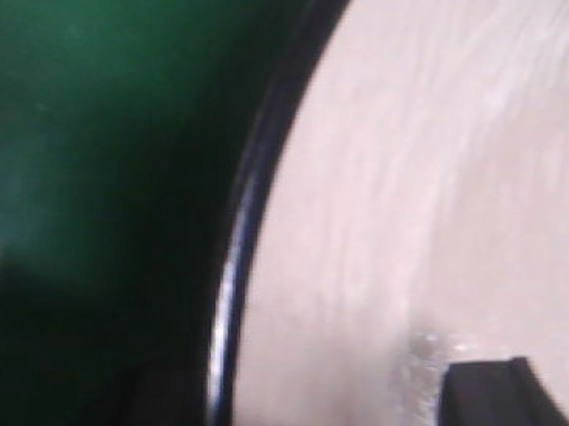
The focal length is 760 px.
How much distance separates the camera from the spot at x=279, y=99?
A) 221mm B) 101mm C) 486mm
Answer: B) 101mm
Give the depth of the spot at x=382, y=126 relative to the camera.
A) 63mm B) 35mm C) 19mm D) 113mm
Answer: D) 113mm
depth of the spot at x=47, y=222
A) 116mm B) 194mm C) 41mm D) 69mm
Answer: A) 116mm
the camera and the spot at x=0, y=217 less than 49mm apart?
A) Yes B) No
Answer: B) No
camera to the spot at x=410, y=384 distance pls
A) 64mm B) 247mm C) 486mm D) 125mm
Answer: D) 125mm
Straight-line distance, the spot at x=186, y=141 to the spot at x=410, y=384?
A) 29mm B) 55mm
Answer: B) 55mm
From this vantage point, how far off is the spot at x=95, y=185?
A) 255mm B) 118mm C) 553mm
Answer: B) 118mm
